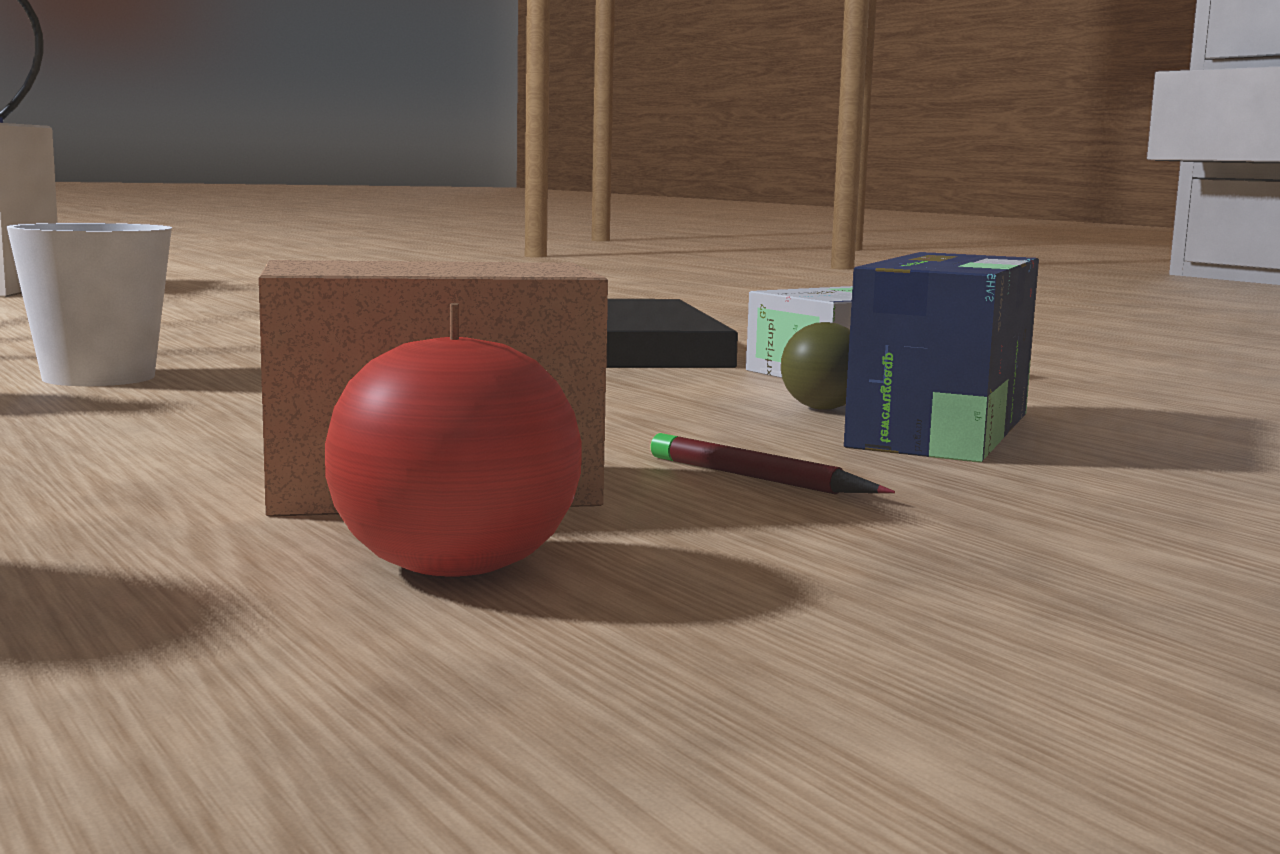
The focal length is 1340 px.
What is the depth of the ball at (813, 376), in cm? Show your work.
Actual size ≈ 4.1 cm
Opposite edges: (812, 407), (816, 323)
Size in pixels = √((816 − 812)² + (407 − 323)²) = 84 px
Depth = focal length × actual size / size in pixels = 1340 × 4.1 / 84 = 65.4 cm
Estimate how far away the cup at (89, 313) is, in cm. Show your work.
Actual size ≈ 8.3 cm
Opposite edges: (89, 223), (89, 385)
Size in pixels = 385 − 223 = 162 px
Depth = focal length × actual size / size in pixels = 1340 × 8.3 / 162 = 68.7 cm
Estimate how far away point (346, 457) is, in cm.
36.6
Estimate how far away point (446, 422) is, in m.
0.357
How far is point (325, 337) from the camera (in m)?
0.441
